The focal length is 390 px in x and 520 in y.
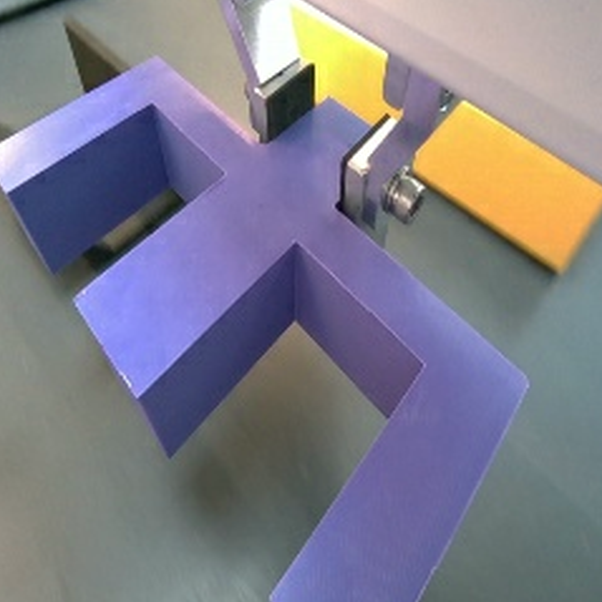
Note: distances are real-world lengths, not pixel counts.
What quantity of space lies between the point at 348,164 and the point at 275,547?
0.117 metres

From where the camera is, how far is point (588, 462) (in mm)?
184

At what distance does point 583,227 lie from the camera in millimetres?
214

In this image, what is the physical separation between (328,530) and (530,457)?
0.472 ft

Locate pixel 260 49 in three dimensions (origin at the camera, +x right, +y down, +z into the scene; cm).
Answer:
(-1.4, -6.4, 13.3)

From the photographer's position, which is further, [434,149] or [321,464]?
[434,149]

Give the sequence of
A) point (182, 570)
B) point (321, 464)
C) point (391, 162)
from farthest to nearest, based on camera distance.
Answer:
point (321, 464) → point (182, 570) → point (391, 162)

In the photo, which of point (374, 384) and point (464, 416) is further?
point (374, 384)

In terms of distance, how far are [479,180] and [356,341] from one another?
168mm

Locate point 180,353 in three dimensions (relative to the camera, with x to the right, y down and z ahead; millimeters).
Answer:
(-32, 10, 102)

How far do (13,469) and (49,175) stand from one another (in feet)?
0.338

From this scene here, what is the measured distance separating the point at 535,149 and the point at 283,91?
155 mm

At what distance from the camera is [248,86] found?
0.141 metres

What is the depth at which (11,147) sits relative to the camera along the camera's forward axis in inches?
5.39

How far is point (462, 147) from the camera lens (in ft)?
0.795

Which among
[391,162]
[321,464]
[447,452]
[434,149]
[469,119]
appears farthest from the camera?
[434,149]

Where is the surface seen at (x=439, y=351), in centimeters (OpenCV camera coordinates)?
(3.7, 1.0, 10.5)

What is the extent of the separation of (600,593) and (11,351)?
28.1cm

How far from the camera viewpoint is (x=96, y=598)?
0.149 metres

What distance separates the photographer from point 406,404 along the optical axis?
9.8 centimetres

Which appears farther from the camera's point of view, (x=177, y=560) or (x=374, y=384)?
(x=177, y=560)

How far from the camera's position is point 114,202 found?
0.158m

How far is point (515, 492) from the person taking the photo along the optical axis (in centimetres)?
17.6
